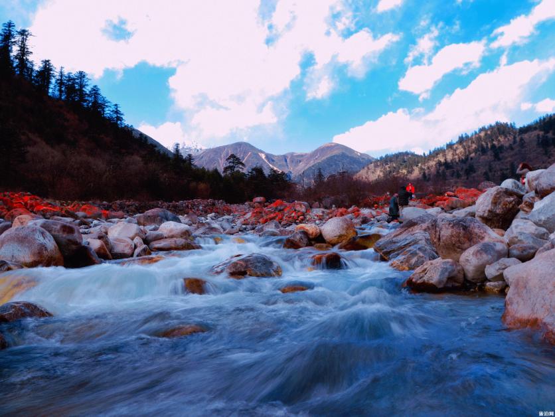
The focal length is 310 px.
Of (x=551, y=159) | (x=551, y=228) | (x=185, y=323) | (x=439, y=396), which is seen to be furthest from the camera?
(x=551, y=159)

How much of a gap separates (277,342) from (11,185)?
808 inches

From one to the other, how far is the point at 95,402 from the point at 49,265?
205 inches

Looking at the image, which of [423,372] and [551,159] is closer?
[423,372]

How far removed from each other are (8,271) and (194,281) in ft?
11.1

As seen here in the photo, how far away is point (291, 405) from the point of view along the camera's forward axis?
243 cm

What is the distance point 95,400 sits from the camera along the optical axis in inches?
99.7

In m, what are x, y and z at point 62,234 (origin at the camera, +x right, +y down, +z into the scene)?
(-4.85, 0.58, 7.02)

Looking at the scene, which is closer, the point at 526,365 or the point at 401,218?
the point at 526,365

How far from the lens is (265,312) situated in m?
4.86

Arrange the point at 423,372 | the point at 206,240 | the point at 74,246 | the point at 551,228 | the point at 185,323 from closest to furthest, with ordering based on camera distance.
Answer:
the point at 423,372
the point at 185,323
the point at 551,228
the point at 74,246
the point at 206,240

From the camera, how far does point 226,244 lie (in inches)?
443

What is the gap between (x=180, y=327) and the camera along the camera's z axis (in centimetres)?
414

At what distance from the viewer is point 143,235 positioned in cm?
1016

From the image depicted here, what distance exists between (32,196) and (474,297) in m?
17.2

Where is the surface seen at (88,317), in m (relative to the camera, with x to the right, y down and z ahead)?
(-2.88, 1.65, 4.75)

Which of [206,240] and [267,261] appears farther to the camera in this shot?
[206,240]

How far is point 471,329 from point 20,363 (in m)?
5.00

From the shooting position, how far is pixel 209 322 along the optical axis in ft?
14.6

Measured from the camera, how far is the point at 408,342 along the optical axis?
352 centimetres

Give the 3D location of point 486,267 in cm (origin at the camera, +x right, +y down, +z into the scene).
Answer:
(332, 95, 496)

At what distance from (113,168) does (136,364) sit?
2501 centimetres

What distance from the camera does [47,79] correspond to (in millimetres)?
45375
